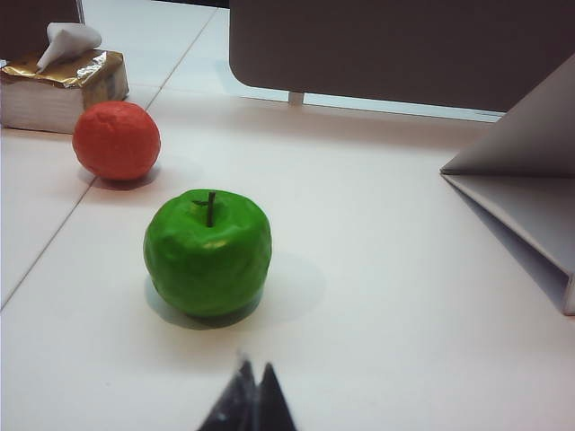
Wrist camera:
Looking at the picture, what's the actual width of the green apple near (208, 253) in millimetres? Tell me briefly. 79 mm, roughly.
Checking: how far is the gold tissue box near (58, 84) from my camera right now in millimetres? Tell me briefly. About 430 mm from the camera.
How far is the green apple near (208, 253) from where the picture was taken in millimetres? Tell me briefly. About 233 mm from the camera.
